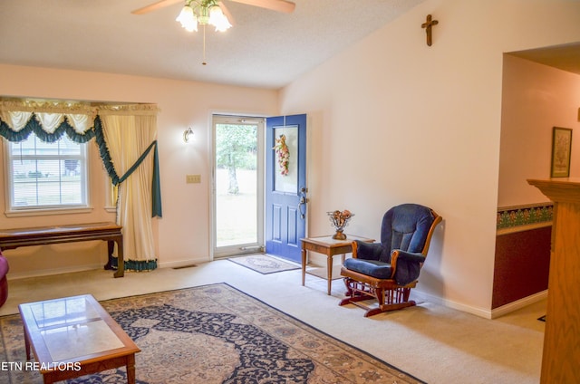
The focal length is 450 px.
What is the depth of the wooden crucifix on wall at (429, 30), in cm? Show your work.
Edge pixels: (435, 19), (427, 46)
Actual size ≈ 26.9 cm
Size in the image = √((435 − 427)² + (46 − 19)²) = 28 px
Depth = focal length × actual size ÷ size in the image = 450 × 26.9 ÷ 28 = 432.3 cm
